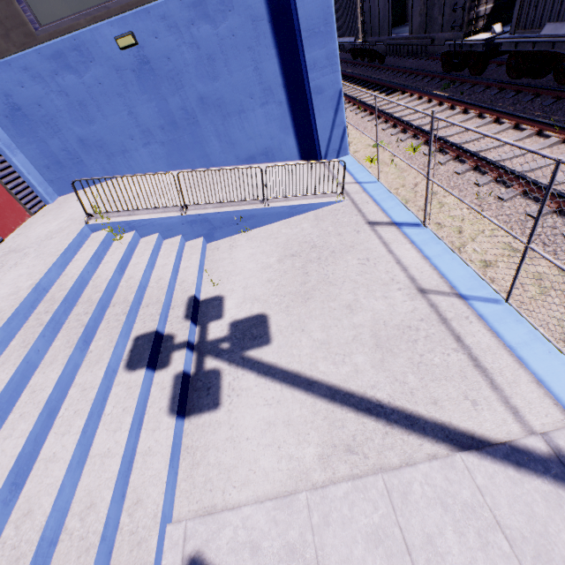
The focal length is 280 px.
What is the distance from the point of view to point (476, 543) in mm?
2438

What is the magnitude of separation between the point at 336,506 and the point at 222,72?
10185mm

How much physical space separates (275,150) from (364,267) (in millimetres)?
6325

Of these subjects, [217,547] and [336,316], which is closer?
[217,547]

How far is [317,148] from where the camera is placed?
9742mm

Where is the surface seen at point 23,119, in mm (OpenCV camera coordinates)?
(-7588, -4770, 8273)

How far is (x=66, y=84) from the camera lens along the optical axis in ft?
25.9

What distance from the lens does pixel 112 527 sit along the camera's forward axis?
304cm

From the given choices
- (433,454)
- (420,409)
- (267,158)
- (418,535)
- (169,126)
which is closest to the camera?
(418,535)

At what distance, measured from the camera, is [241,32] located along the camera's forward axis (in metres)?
7.71

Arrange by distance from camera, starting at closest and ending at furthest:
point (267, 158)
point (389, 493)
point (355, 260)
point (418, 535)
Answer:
point (418, 535), point (389, 493), point (355, 260), point (267, 158)

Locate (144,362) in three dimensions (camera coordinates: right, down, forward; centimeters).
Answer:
(-219, 127, 448)

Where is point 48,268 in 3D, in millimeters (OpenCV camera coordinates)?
(-4604, -270, 5570)

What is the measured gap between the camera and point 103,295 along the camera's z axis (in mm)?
5398

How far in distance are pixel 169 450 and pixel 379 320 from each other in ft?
11.3

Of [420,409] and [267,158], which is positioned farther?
[267,158]

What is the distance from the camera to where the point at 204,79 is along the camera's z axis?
825 cm

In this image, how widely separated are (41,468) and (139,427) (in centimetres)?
106

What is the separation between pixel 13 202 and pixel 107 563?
9.81 metres

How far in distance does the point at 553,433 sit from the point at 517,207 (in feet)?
14.4

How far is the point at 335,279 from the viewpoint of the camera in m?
5.41

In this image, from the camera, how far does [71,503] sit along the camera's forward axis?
319 centimetres

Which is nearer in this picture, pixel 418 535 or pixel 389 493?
pixel 418 535
